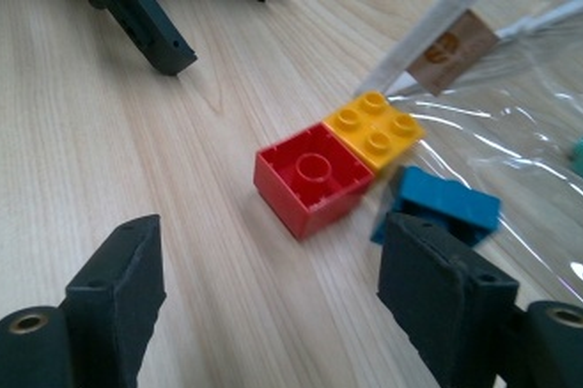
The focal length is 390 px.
> Asked which side of the red toy brick located at (x=312, y=179) the small blue brick located at (x=427, y=197) is on, which answer would be a lie, right or left?
left
> Counting sideways only, which of the small blue brick located at (x=427, y=197) or the red toy brick located at (x=312, y=179) sits farther from the left side of the frame?
the small blue brick
> Were the photo printed and hung upside down on a wall, which of the small blue brick located at (x=427, y=197) or the yellow brick located at (x=378, y=130) would be seen nearer the floor?
the yellow brick
